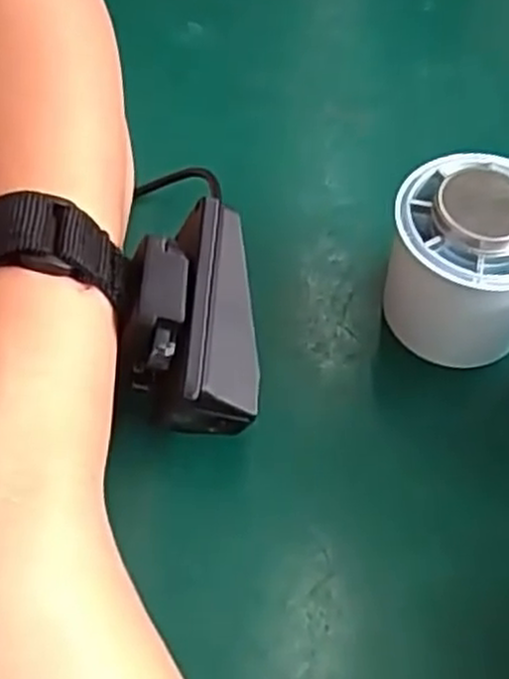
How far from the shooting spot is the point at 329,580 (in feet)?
0.793

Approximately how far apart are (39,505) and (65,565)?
14mm

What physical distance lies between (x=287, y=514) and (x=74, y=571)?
0.300ft

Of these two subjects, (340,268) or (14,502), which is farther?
(340,268)

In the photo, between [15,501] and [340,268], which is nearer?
[15,501]

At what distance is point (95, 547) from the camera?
0.599 ft

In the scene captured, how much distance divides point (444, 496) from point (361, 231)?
0.107 metres

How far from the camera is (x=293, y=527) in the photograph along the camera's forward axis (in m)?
0.248

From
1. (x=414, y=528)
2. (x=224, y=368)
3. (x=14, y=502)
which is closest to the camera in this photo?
(x=14, y=502)

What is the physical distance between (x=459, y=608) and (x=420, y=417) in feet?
0.200

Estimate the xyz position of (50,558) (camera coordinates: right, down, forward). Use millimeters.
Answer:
(-43, 46, 169)

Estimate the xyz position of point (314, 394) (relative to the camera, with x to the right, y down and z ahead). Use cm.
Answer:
(2.0, 1.8, 26.9)

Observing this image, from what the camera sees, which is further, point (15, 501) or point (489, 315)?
point (489, 315)

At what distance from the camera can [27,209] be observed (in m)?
0.211

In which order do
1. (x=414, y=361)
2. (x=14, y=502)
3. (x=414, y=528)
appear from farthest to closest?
(x=414, y=361), (x=414, y=528), (x=14, y=502)

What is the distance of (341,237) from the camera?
304mm

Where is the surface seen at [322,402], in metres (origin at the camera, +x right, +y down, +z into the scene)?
(0.023, 0.021, 0.269)

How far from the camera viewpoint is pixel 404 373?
278 millimetres

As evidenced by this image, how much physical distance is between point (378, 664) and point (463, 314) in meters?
0.106

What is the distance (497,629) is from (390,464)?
0.057 metres

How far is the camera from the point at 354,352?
27.8 centimetres

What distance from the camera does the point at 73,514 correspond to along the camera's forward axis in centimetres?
17.9

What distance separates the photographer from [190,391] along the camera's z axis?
0.220m
